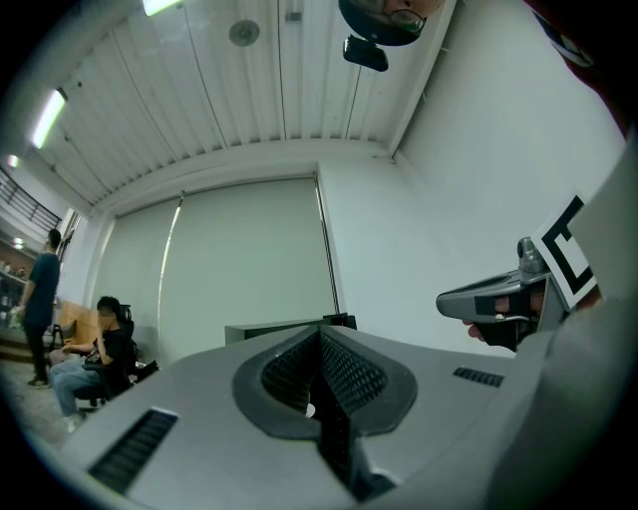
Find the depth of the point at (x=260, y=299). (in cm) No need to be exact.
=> 128 cm
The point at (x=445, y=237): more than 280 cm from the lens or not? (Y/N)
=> N
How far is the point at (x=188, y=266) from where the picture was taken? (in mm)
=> 1305 mm
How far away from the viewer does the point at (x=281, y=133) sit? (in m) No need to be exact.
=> 1.58 m
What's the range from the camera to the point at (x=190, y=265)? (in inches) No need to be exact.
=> 52 in
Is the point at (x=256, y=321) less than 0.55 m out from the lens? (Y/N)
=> N
